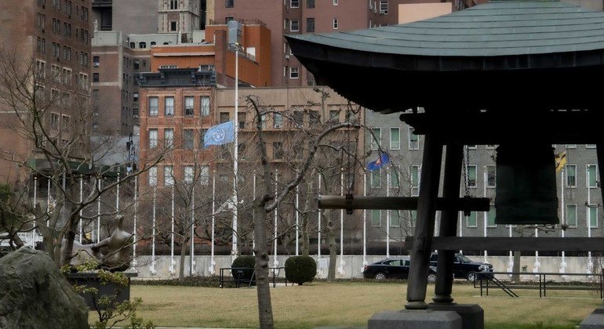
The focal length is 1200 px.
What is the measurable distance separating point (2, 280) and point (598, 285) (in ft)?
96.7

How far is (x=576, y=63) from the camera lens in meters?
15.5

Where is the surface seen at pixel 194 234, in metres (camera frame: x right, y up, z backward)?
(-6.37, -4.18, -71.19)

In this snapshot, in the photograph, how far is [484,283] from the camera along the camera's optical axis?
173 ft

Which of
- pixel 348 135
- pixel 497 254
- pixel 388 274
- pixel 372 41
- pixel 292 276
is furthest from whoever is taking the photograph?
pixel 497 254

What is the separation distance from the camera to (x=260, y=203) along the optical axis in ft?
80.8

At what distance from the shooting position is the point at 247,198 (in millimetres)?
65062

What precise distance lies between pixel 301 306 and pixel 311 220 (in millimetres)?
39981

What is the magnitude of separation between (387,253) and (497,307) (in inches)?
1378

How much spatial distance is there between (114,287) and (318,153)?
2749cm

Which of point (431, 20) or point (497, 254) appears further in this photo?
point (497, 254)

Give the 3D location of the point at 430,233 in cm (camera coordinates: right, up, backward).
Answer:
(187, -100, -1745)

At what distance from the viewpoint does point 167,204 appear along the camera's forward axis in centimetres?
7000

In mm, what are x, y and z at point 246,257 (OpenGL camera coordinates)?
(-2507, -4214, -54219)

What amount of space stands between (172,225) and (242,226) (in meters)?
5.13

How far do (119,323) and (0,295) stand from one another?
34.8 ft

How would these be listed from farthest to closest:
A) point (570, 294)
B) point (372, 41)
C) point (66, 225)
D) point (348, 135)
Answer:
point (570, 294), point (66, 225), point (348, 135), point (372, 41)

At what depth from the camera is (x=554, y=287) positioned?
1879 inches

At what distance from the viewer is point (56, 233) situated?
29.3 m

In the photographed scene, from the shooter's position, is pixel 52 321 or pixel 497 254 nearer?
pixel 52 321

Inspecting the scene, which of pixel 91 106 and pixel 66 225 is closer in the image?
pixel 66 225

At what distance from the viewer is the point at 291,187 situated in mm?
24969

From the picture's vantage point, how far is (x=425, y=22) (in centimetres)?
1769
